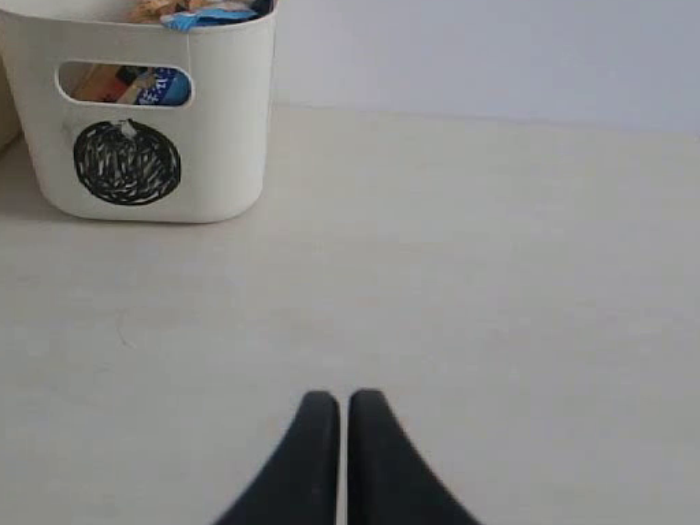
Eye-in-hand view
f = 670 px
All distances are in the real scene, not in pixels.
Query: What is the Euclidean distance between point (x=628, y=108) and point (x=133, y=92)? Answer in a sentence.
Result: The actual distance between point (x=628, y=108) and point (x=133, y=92) is close to 46.4 centimetres.
Query: Which is nearer in depth, point (x=319, y=488) or point (x=133, y=92)? Answer in a sentence.
Result: For point (x=319, y=488) versus point (x=133, y=92), closer to the camera is point (x=319, y=488).
Query: How far does point (x=331, y=30) lie from the point of view of this shot? Answer in a sentence.
Result: In this image, the depth of point (x=331, y=30) is roughly 61.6 centimetres.
Query: How far away does point (x=587, y=18) sit from the point where this was shot? Tell me briefly.
Result: Looking through the camera, point (x=587, y=18) is about 60.0 centimetres away.
Query: From the camera, how far is point (x=216, y=319)? Tell me briefly.
Result: The camera sees point (x=216, y=319) at a depth of 40.1 centimetres.
Query: Depth reading at point (x=492, y=88)? Tell me briefly.
Result: The distance between the lens and point (x=492, y=88) is 64.2 centimetres.
Query: Could you estimate how far point (x=628, y=108) is from the camera? Tell me briefly.
Result: The distance between the lens and point (x=628, y=108) is 64.8 centimetres.
